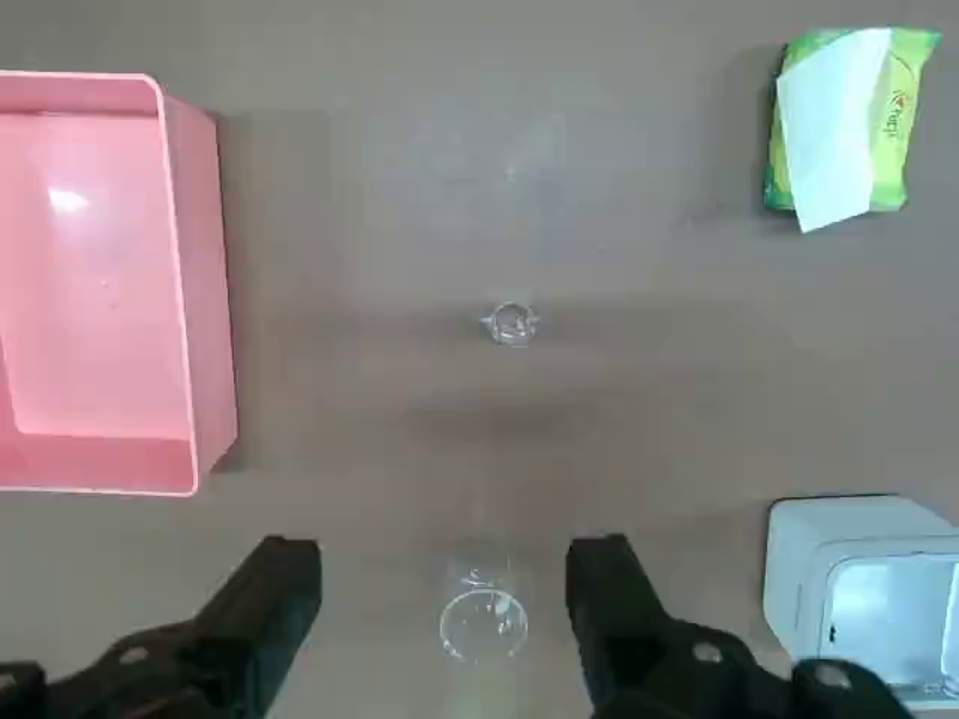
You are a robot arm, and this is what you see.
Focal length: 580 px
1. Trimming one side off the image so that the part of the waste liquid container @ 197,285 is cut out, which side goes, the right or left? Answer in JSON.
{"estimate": "left"}
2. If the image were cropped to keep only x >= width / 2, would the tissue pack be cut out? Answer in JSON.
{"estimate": "no"}
